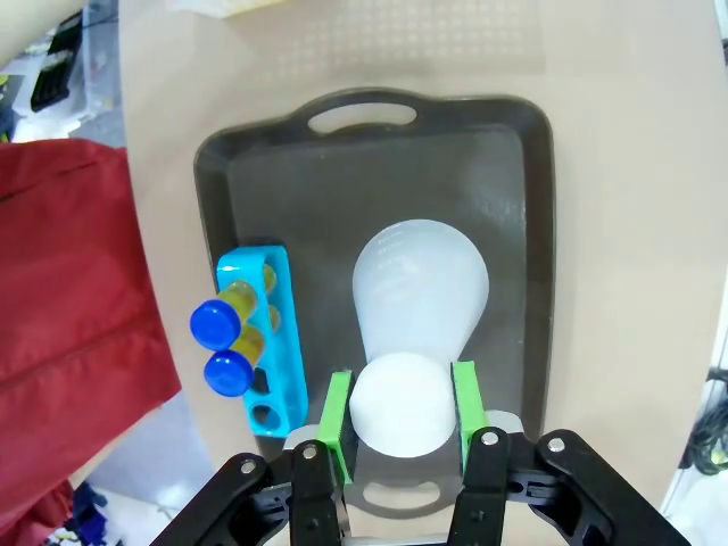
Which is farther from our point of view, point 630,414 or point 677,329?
point 630,414

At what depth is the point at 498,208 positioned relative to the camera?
12.66 inches

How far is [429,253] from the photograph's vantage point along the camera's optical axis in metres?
0.214

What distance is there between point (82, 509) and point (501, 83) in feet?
10.228

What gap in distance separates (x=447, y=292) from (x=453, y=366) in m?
0.062

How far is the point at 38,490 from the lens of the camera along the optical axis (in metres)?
0.275

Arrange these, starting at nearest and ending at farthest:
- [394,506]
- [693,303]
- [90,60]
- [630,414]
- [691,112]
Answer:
1. [691,112]
2. [693,303]
3. [630,414]
4. [394,506]
5. [90,60]

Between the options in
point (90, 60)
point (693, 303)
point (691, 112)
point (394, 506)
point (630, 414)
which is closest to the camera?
point (691, 112)

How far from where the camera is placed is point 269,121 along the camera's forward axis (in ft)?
0.992

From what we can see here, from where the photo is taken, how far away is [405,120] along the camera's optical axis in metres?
0.309

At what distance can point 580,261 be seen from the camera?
1.078ft

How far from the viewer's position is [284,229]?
35.0 centimetres

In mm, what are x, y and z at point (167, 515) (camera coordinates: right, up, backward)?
(-1170, -1385, -1949)

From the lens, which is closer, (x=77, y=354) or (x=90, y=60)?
(x=77, y=354)

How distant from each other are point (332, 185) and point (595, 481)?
0.970 feet

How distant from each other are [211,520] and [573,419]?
0.398 metres

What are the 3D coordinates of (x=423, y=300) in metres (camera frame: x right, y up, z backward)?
(0.025, -0.010, -0.185)

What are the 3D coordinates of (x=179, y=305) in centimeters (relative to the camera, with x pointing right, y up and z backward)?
(-19.3, -2.6, -39.4)

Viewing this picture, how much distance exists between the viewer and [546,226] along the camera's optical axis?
0.300 metres

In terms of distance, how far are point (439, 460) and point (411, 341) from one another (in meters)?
0.304

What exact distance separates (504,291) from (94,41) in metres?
1.629

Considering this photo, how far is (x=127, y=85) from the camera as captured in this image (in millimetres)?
331

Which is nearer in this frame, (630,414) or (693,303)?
(693,303)
